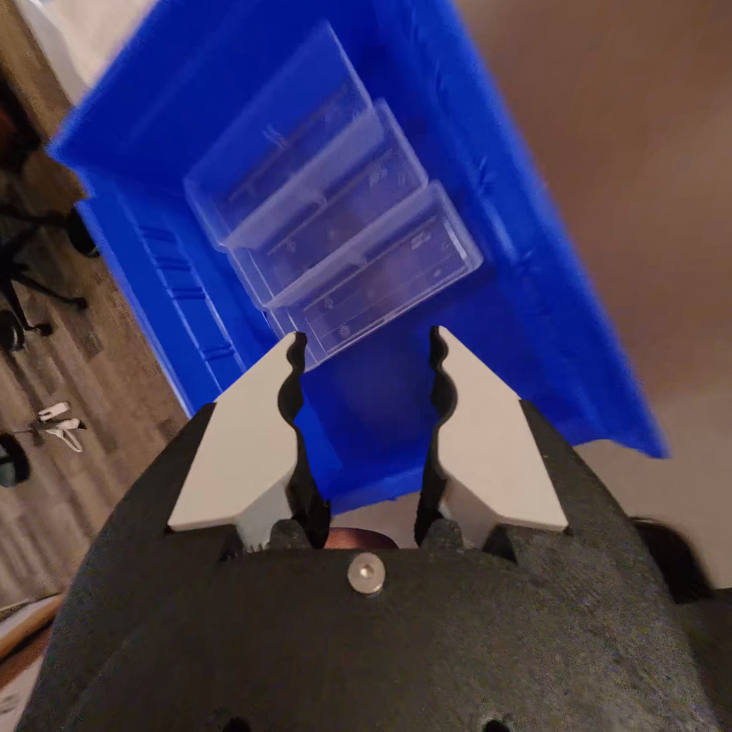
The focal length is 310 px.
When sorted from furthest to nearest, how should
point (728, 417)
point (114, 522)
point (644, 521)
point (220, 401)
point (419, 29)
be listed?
point (644, 521) → point (728, 417) → point (419, 29) → point (220, 401) → point (114, 522)

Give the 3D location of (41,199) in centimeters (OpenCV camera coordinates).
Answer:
(-165.9, -84.9, 157.1)

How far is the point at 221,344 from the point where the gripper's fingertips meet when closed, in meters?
0.13

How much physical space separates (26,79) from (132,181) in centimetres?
227.7

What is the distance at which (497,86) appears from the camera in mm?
193

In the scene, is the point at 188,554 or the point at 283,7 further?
the point at 283,7

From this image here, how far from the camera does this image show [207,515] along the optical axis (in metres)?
0.06

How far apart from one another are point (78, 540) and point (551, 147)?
124.13 inches

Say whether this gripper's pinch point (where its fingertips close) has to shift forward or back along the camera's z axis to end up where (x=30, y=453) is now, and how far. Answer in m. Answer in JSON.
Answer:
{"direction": "forward", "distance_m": 1.919}

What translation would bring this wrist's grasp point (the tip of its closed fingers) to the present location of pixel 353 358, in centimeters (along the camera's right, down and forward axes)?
(-1.1, 1.0, 10.6)

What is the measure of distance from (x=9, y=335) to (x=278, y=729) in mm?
2768

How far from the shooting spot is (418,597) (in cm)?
4.7

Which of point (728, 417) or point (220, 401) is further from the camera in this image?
point (728, 417)

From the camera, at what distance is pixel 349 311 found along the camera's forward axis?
0.819 feet

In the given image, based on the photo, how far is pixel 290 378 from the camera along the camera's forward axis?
0.334ft

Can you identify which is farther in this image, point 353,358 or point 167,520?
point 353,358

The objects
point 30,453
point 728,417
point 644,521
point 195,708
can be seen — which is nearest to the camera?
point 195,708

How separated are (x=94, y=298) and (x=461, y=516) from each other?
2092mm

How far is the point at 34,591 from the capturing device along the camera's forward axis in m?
2.53

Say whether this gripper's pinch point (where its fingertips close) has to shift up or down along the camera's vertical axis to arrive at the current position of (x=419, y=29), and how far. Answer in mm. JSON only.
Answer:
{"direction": "up", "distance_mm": 140}

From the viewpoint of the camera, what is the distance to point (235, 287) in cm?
25.6

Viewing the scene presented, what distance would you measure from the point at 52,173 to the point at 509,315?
228.7 cm

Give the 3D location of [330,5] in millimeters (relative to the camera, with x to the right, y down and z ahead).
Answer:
(-20, -206, 176)

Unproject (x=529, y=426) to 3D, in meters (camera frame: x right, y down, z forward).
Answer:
(0.044, 0.016, 0.083)

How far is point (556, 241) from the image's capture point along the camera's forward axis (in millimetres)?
115

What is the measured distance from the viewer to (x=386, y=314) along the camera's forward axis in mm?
240

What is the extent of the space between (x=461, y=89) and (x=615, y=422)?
159mm
